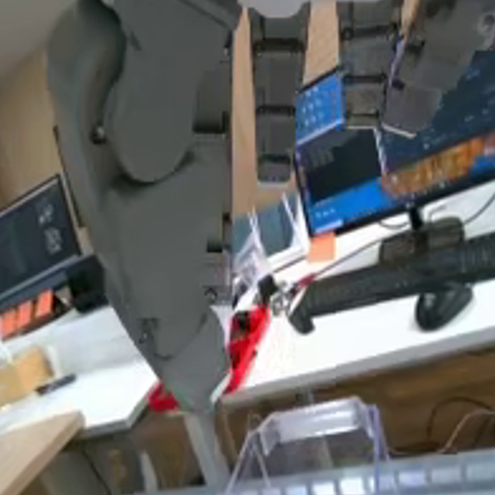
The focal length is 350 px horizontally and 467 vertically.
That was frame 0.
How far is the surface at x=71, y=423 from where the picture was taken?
The surface at x=71, y=423 sits about 0.77 m away.
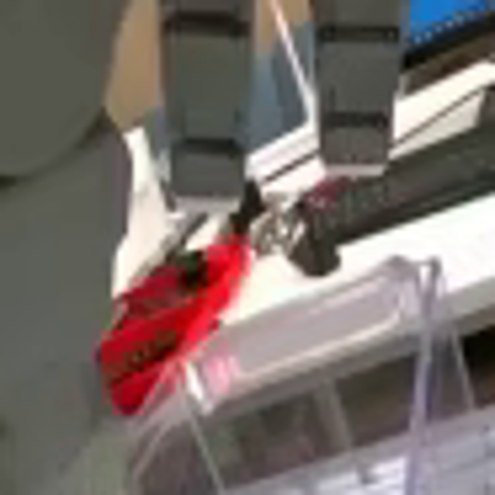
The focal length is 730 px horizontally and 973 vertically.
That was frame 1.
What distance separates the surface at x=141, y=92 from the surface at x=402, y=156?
approx 2.17 m
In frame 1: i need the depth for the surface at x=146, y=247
About 1.24 m.
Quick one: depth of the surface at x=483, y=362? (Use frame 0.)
Maybe 1.54 m.
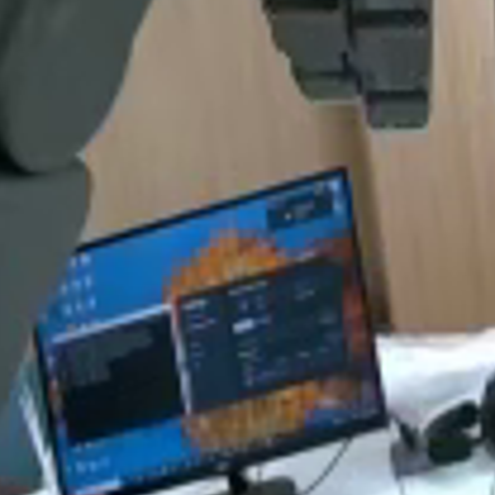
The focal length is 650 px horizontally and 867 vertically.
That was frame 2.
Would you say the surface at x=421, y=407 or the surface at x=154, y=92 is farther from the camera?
Looks like the surface at x=154, y=92.
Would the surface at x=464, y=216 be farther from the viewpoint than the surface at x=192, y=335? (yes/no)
yes
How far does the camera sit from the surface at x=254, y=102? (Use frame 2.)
About 2.75 m from the camera.
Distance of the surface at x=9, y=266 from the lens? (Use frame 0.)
About 1.52 m from the camera.
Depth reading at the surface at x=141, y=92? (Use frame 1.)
It's about 2.94 m away.
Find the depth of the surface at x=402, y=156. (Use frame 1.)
0.88 m, roughly.
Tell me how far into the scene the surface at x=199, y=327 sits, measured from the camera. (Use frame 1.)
Roughly 0.70 m.
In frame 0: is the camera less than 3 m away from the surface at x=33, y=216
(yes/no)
yes
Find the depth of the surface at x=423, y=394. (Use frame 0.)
About 1.54 m.
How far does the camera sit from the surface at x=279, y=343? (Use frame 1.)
0.27 m from the camera.
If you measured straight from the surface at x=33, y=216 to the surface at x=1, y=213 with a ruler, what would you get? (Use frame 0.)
roughly 0.18 m
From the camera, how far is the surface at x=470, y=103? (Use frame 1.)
Around 0.98 m.
